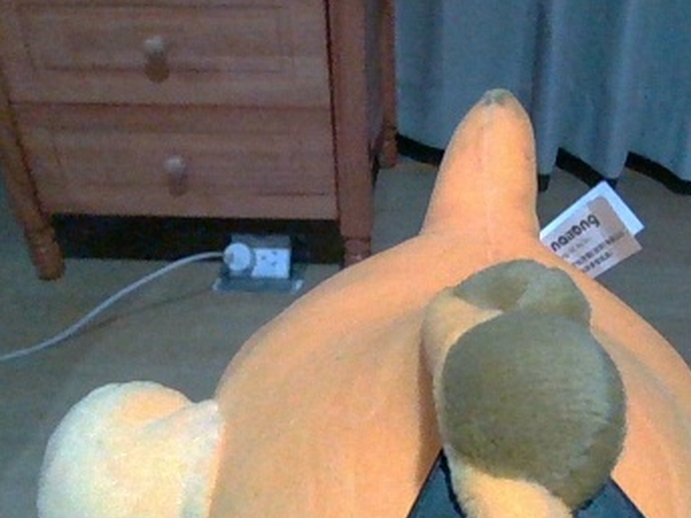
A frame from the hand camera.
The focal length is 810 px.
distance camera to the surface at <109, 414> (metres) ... 0.175
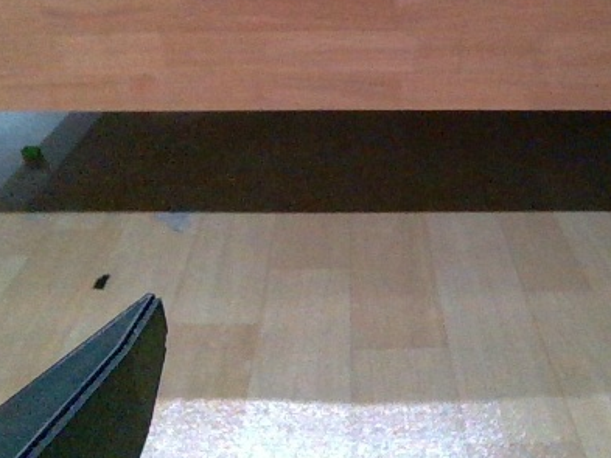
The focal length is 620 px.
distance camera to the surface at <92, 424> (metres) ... 0.084
